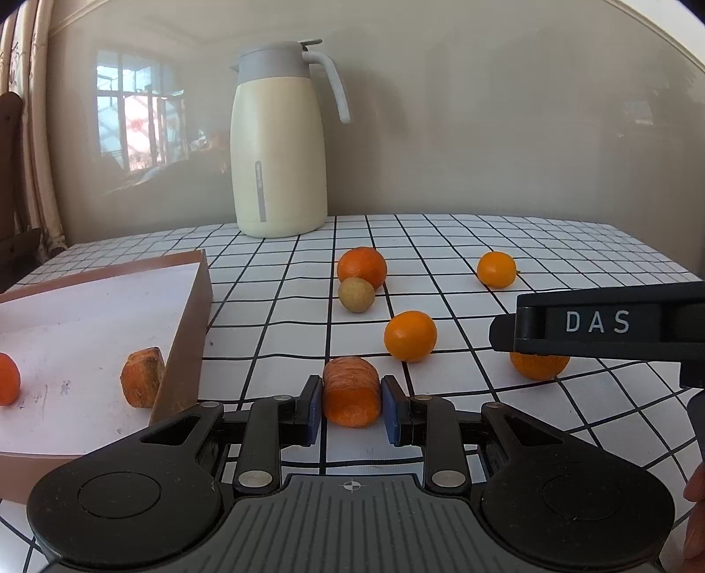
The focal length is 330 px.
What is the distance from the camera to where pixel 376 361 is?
7.90 inches

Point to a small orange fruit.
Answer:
[8,379]

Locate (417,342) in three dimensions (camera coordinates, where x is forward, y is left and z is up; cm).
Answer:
(18.7, -3.7, -2.1)

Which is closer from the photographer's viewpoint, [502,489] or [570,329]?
[502,489]

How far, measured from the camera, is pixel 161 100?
1.416 ft

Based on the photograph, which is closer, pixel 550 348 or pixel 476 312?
pixel 550 348

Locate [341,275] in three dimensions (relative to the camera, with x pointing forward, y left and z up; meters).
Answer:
(0.272, 0.009, 0.024)

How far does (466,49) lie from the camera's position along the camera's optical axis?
406mm

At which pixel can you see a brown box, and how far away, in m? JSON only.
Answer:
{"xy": [185, 326], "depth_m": 0.167}

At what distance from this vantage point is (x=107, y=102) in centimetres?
41.3

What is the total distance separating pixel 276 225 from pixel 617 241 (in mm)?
552

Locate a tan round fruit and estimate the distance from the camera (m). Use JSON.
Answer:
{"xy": [356, 294], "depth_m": 0.240}

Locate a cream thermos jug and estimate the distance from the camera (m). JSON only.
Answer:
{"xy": [279, 145], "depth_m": 0.368}

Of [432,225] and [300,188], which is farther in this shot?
[432,225]

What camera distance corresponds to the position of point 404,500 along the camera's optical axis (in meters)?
0.055

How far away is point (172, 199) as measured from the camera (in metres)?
0.519

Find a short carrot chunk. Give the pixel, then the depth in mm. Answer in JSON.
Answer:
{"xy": [350, 390], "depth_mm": 135}

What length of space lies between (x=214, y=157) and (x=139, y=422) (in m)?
0.483

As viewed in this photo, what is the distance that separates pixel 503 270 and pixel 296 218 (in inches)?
10.52

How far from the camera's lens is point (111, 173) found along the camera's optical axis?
19.02 inches

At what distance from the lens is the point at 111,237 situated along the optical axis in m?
0.543

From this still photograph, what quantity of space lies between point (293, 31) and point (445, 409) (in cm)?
57.7
